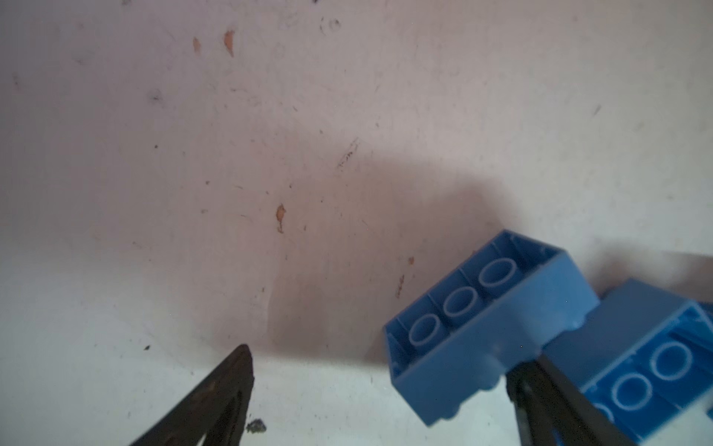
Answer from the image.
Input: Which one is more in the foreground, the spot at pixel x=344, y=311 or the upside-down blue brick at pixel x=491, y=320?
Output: upside-down blue brick at pixel x=491, y=320
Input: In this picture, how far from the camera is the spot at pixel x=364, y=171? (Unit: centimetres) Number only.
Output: 9.7
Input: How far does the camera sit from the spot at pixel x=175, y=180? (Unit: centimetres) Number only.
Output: 9.9
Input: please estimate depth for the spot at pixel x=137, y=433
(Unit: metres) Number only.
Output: 0.116
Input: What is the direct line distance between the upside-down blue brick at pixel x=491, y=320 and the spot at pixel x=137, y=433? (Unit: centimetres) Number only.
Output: 16.2
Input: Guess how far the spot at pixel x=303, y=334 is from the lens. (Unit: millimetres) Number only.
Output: 108
